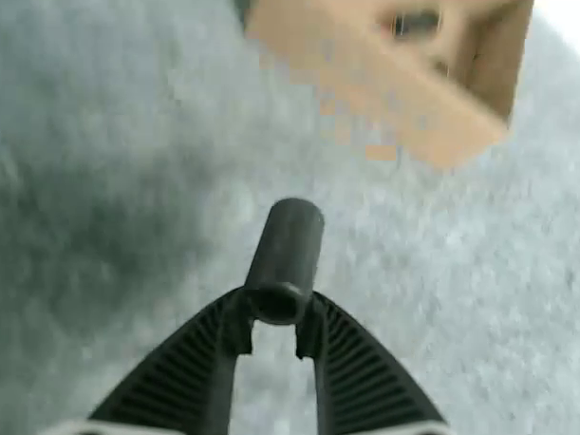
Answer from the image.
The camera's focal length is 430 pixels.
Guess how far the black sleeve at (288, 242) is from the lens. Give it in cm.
The black sleeve at (288, 242) is at a depth of 12.0 cm.
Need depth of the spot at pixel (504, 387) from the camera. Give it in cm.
Seen from the camera, the spot at pixel (504, 387) lies at a depth of 24.8 cm.
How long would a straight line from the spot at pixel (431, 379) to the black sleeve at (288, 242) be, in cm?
Measured in 3D, the distance from the spot at pixel (431, 379) to the black sleeve at (288, 242) is 15.6 cm.
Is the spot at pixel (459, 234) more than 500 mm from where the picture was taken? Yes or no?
No.
